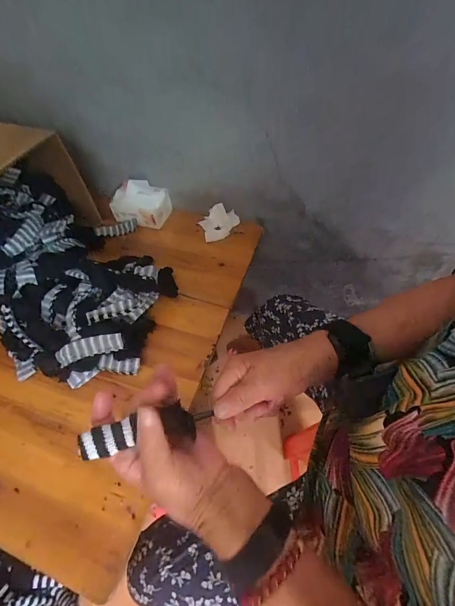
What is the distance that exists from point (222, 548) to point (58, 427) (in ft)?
1.358

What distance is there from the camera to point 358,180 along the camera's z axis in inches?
22.33

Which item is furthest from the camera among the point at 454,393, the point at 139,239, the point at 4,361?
the point at 139,239

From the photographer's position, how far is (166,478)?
0.785ft

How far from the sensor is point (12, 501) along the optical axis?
0.464 m

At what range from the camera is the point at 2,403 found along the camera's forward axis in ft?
1.837

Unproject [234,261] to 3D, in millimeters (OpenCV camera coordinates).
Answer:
(15, -98, 711)

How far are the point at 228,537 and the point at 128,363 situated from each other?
0.388 m

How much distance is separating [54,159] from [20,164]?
7.5 cm

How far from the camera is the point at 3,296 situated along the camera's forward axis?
0.587 metres

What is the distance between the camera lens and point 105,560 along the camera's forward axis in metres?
0.420

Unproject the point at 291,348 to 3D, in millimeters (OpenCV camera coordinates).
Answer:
(67, 48, 320)

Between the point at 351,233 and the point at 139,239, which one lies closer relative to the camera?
the point at 351,233

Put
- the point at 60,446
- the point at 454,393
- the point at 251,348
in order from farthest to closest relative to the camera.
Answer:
the point at 251,348 > the point at 60,446 > the point at 454,393

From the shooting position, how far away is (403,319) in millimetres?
335

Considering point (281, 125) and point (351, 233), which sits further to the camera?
point (351, 233)

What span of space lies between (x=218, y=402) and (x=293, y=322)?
1.056ft

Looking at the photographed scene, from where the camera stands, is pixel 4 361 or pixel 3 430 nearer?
pixel 3 430

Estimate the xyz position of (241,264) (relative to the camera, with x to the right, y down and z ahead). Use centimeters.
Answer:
(3.3, -9.0, 70.6)

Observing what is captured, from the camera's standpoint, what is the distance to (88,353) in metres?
0.552

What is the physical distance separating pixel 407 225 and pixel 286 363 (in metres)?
0.498

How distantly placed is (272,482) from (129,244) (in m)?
0.774

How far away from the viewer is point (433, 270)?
2.261 ft
